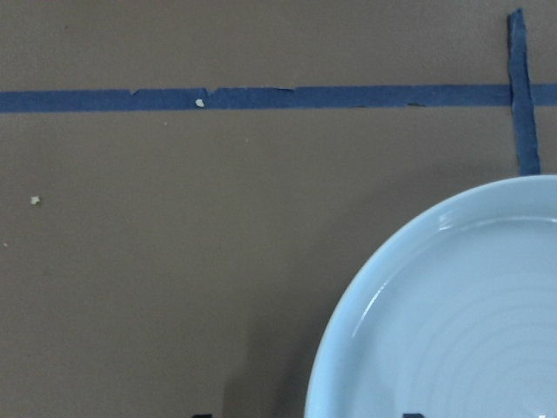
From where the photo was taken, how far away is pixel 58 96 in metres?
0.173

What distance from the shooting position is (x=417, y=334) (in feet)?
0.512

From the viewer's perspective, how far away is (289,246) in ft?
0.547

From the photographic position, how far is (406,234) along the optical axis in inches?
6.05

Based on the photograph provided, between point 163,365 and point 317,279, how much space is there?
0.230 feet

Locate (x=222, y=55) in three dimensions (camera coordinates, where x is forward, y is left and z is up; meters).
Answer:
(0.177, 0.025, 0.068)

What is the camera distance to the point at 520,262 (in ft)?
0.525

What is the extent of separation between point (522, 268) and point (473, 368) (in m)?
0.044

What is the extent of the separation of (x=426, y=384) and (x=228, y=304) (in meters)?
0.082

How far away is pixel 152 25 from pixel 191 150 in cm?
5.9

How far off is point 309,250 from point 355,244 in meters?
0.019

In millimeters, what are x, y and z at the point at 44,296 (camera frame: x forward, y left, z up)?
(163, 94, -34)

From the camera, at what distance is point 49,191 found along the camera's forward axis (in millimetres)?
168

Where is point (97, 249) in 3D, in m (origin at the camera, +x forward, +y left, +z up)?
(0.165, 0.074, -0.016)

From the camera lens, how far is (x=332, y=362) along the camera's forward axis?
14.9cm

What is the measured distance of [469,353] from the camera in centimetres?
15.7

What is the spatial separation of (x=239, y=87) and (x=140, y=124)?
0.148ft

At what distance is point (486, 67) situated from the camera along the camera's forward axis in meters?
0.179
